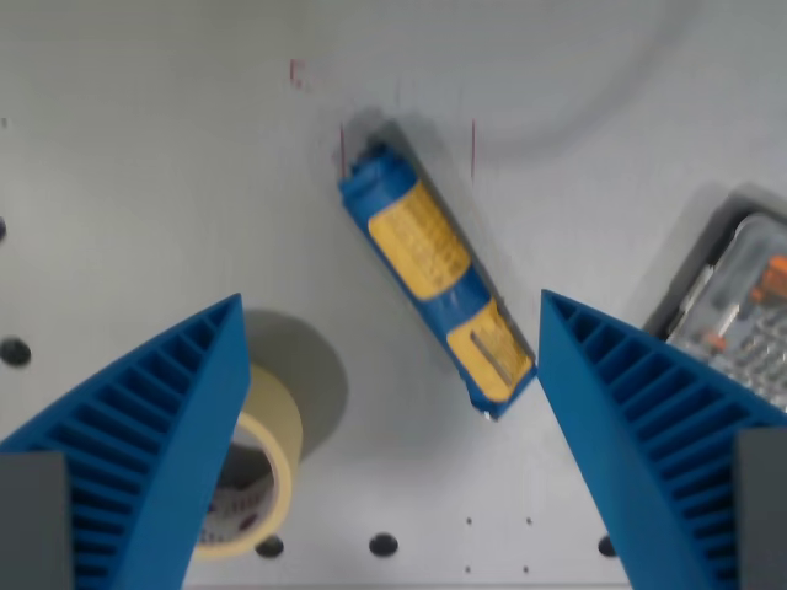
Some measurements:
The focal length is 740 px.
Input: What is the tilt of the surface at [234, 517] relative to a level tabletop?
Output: 90 degrees
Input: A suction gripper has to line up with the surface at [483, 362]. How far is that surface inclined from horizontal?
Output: 3 degrees
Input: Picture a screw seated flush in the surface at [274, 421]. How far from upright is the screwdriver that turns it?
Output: 89 degrees
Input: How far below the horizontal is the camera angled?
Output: 69 degrees
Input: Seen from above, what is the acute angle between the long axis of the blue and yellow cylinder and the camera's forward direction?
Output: 32 degrees
